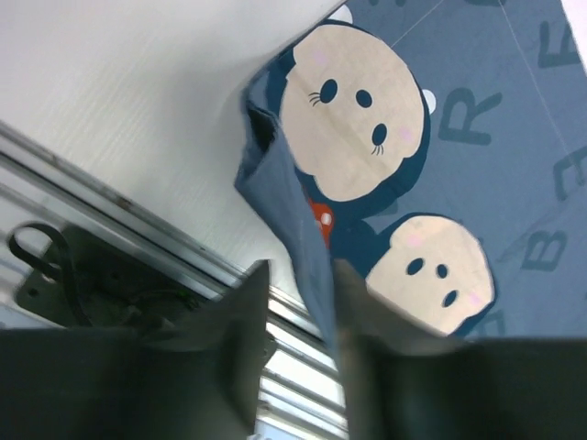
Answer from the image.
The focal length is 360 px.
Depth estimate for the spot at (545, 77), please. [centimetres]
Roughly 31.8cm from the viewpoint.

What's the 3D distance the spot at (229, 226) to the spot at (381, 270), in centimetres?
~14.5cm

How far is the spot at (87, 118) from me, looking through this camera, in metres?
Close to 0.246m.

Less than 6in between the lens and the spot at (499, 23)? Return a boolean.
false

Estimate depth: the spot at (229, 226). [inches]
About 11.4in from the camera.

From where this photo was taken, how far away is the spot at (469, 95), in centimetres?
The spot at (469, 95) sits about 30.6cm away.

